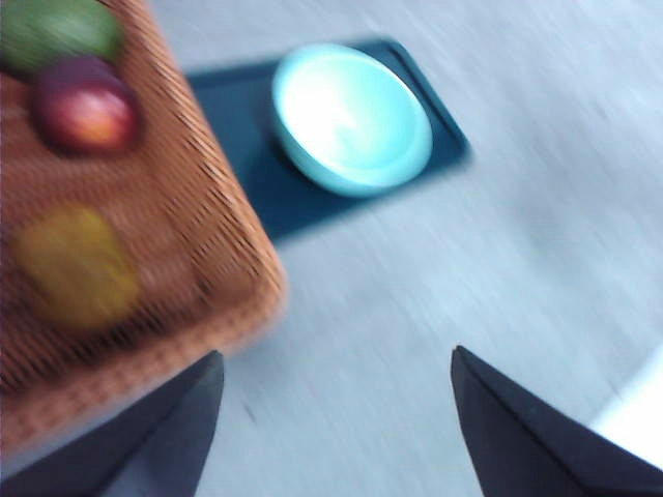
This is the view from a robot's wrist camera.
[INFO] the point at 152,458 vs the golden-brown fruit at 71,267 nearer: the point at 152,458
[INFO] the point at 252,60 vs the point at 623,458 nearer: the point at 623,458
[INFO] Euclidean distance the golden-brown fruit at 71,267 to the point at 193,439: 180 mm
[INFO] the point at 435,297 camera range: 385 mm
